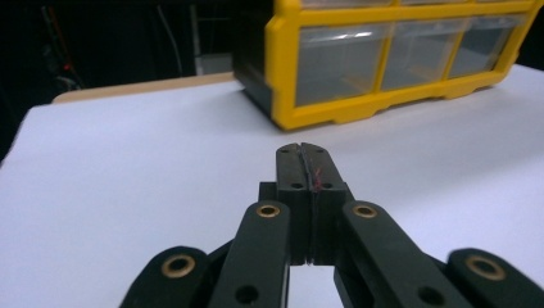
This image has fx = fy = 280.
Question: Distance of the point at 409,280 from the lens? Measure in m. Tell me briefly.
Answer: I'd say 0.050 meters.

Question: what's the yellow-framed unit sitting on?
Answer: the white table

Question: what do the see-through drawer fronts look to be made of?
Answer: clear plastic

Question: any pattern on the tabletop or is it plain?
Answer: plain, no pattern

